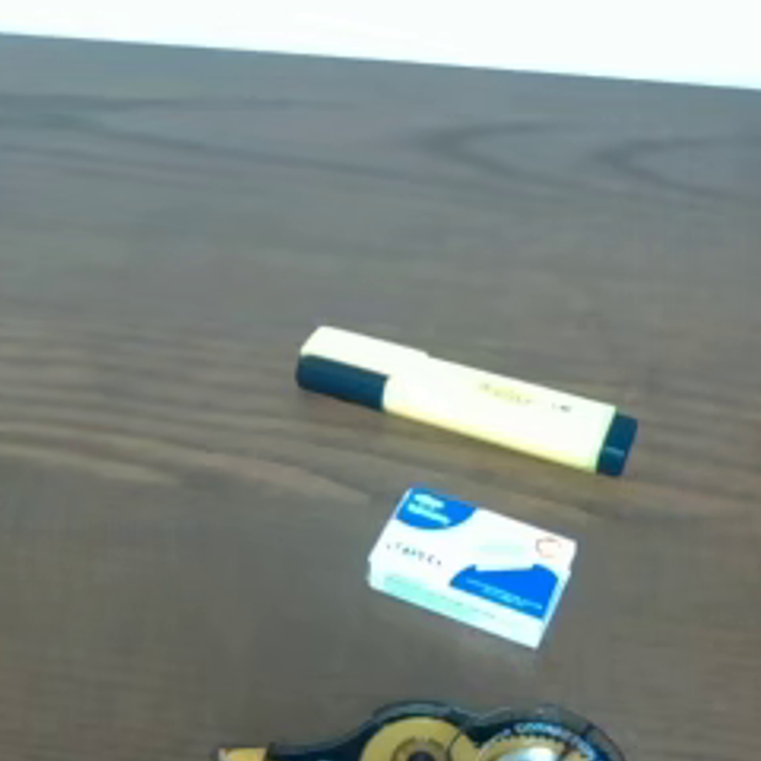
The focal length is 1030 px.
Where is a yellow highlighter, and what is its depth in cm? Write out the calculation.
Position in the image: (356, 369)
Endpoints: (300, 352), (629, 447)
Apparent span = √((629 - 300)² + (447 - 352)²) = 342 px
Real span ≈ 11.6 cm
Distance from the camera = focal length · real span / apparent span = 1030 · 11.6 / 342 = 34.9 cm
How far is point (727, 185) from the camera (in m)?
0.490
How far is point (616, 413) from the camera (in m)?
0.337
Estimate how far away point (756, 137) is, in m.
0.529
